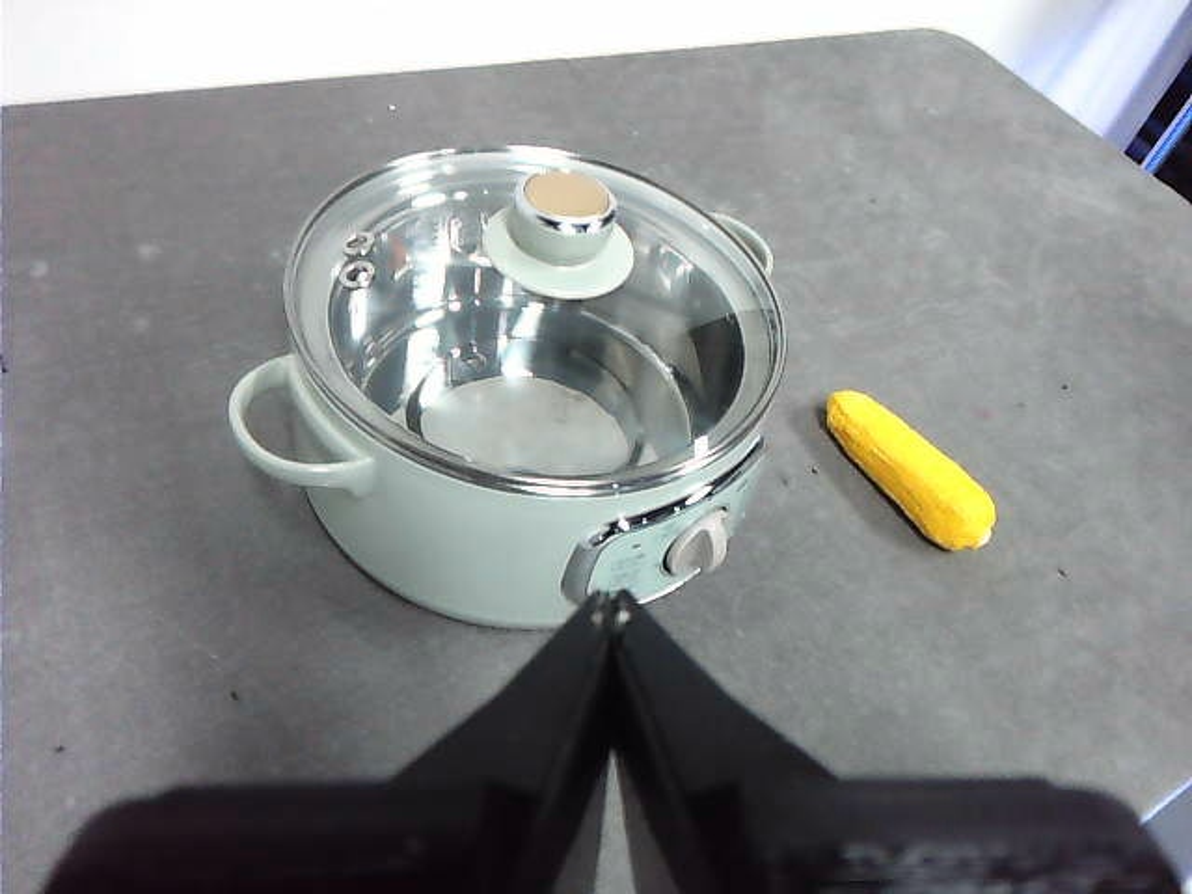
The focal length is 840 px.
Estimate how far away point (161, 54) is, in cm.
68.5
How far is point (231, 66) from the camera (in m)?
0.718
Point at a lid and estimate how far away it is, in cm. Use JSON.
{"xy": [572, 352], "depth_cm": 52.1}
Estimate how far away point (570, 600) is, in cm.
39.5
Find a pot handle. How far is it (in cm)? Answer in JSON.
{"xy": [354, 474], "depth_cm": 35.1}
